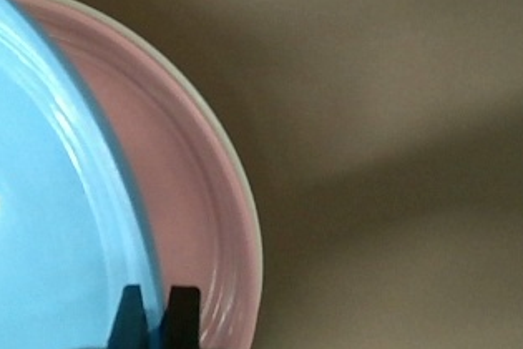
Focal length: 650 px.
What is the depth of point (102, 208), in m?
0.17
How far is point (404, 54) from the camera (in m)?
0.22
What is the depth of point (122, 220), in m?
0.16
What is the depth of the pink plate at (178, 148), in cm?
23.0
